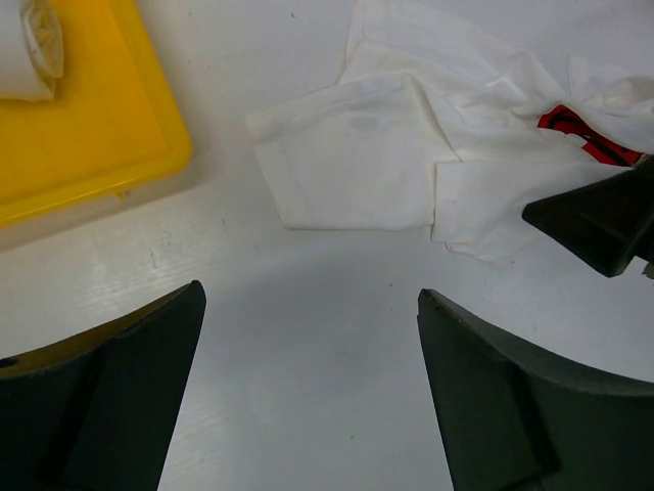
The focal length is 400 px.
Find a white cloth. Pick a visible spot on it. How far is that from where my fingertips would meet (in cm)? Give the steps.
Where the fingertips would meet: pixel (309, 295), depth ≈ 14.9 cm
White cloth: pixel (432, 94), depth ≈ 39.0 cm
Forward = object depth - fingertip depth = 39.0 - 14.9 = 24.1 cm
Right of the fingertips ≈ 11.1 cm
Down from the fingertips ≈ -16.8 cm
Straight-line distance = sqrt(forward^2 + right^2 + down^2) = sqrt(24.1^2 + 11.1^2 + (-16.8)^2) = 31.4 cm
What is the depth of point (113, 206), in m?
0.32
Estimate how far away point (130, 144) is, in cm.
32.3
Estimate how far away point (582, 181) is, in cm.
39.4
